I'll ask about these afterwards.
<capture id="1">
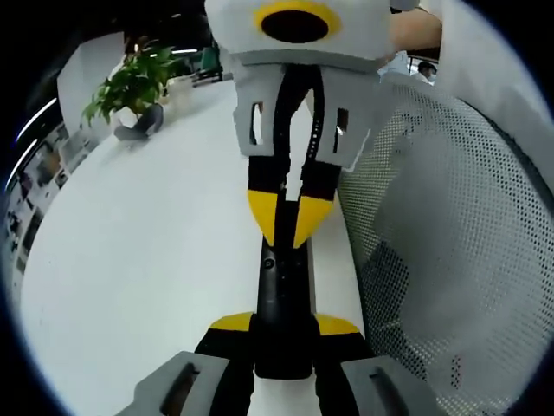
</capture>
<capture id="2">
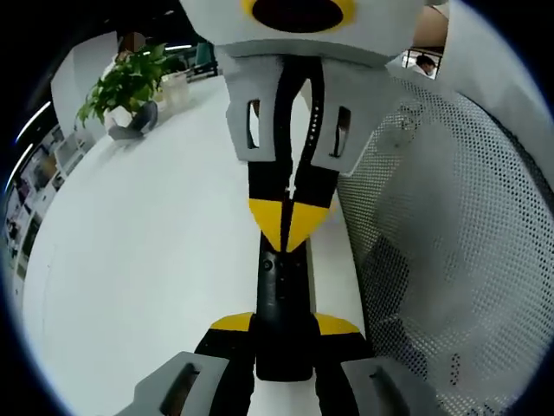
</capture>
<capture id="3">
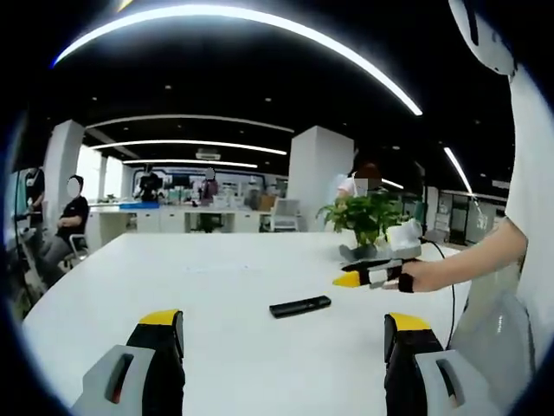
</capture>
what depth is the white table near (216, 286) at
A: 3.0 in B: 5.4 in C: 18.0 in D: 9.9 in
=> C: 18.0 in
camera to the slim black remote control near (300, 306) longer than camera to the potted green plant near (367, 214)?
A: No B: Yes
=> A: No
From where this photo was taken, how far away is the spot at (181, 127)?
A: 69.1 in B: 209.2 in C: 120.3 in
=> C: 120.3 in
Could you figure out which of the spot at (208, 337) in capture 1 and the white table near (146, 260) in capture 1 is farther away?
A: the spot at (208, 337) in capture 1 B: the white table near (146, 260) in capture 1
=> B: the white table near (146, 260) in capture 1
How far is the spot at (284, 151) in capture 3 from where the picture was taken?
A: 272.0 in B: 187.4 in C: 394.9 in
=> B: 187.4 in
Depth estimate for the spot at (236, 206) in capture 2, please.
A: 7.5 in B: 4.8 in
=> A: 7.5 in
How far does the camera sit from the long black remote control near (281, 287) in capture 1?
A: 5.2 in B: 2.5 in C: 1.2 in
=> A: 5.2 in
